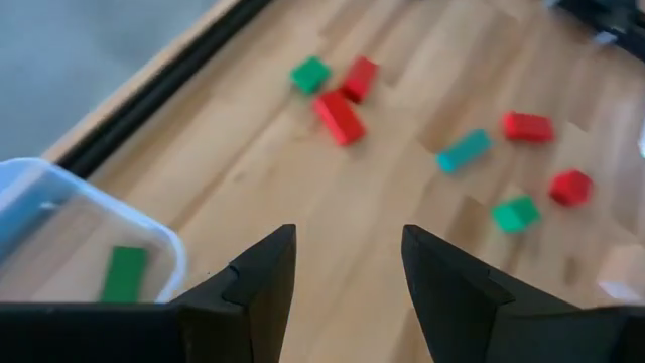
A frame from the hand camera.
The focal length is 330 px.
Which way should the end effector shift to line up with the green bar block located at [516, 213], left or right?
Right
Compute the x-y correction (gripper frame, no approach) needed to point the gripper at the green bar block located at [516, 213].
Right 0.196 metres, then down 0.093 metres
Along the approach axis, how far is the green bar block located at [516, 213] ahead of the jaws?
Approximately 0.222 metres
